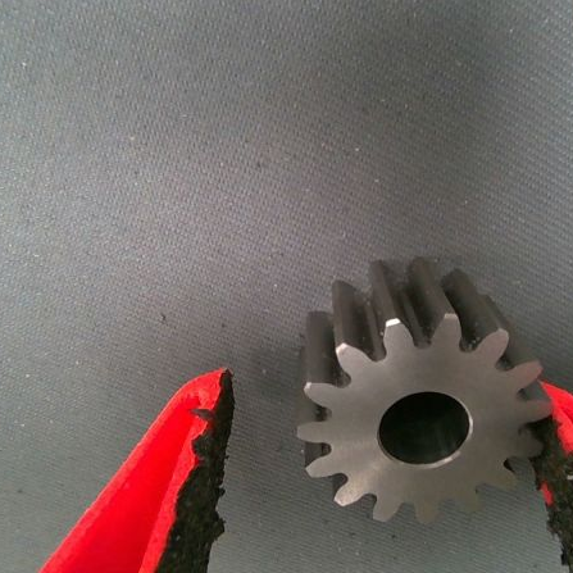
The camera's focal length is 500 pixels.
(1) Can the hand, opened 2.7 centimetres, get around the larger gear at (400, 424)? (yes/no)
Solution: no
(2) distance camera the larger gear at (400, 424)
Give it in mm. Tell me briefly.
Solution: The depth of the larger gear at (400, 424) is 92 millimetres.
